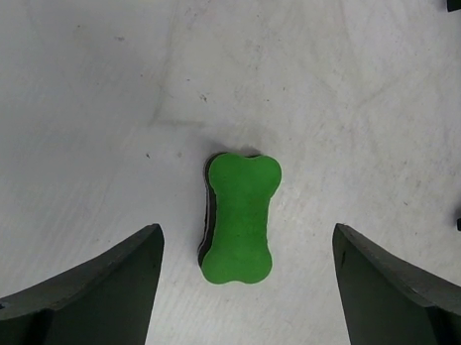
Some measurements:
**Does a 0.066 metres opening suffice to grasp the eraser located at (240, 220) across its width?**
yes

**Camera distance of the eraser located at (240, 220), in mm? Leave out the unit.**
208

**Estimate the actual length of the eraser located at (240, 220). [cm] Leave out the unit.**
7

